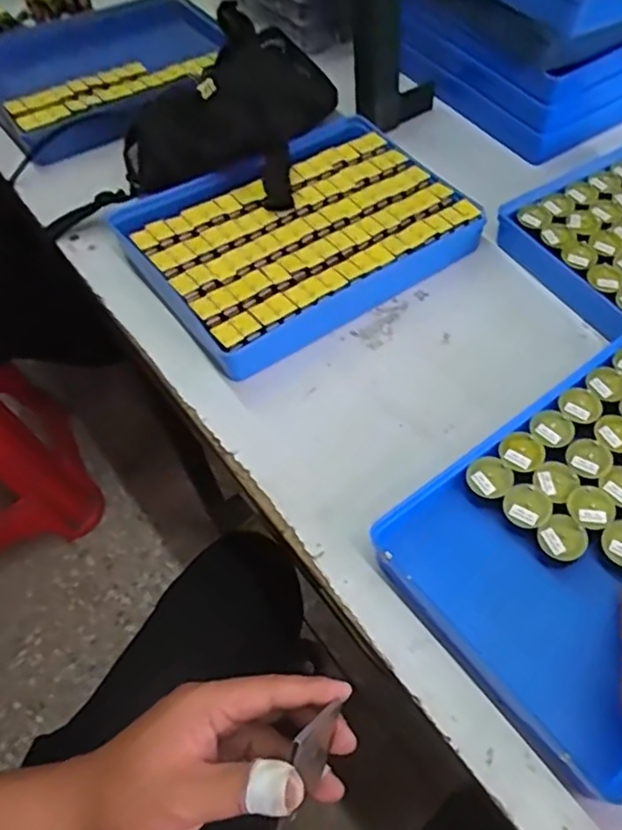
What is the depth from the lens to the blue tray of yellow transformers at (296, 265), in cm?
62.5
